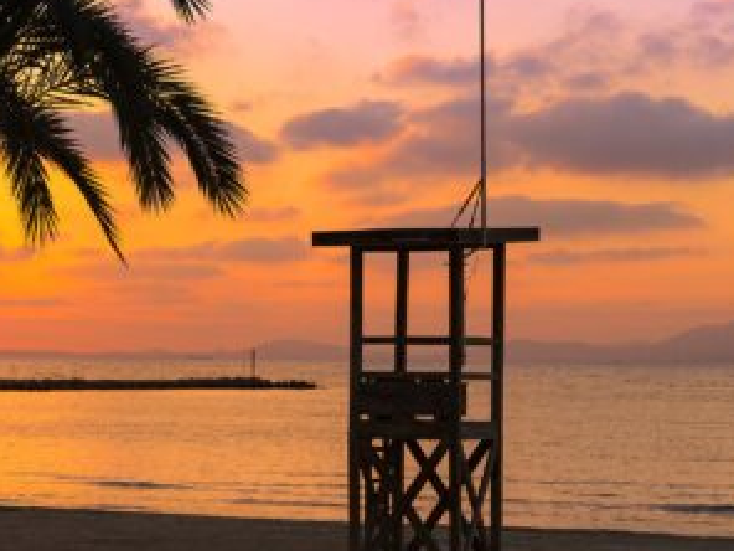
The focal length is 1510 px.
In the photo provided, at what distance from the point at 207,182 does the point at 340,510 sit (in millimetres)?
27921

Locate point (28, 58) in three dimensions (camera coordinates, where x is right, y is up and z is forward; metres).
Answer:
(-3.19, 2.05, 14.01)

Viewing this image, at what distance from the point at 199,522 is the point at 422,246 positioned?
11.3 meters

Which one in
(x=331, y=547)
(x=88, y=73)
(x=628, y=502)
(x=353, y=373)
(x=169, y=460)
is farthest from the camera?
(x=169, y=460)

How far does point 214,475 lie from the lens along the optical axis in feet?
186

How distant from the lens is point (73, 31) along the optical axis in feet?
43.9

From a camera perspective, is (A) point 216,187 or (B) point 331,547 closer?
(A) point 216,187

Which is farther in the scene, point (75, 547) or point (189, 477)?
point (189, 477)

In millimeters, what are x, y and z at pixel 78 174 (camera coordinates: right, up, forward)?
(-2964, 1029, 15320)

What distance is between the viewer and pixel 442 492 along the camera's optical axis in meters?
19.3

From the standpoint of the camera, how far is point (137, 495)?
46320 mm

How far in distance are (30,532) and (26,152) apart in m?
12.9

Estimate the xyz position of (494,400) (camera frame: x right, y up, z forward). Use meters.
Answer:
(1.50, -1.48, 18.11)

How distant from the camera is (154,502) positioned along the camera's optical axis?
43472mm

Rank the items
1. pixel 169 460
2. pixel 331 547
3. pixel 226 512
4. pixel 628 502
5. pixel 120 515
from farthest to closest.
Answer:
pixel 169 460 > pixel 628 502 > pixel 226 512 > pixel 120 515 > pixel 331 547

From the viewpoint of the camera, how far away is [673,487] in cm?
5664

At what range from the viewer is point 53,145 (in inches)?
578

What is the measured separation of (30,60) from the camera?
14028 mm

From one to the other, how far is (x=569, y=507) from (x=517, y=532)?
66.5 ft

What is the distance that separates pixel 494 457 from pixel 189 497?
28.3 m

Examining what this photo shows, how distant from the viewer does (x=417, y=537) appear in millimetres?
19880

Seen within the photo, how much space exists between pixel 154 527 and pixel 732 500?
29111mm

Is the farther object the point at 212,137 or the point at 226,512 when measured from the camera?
the point at 226,512
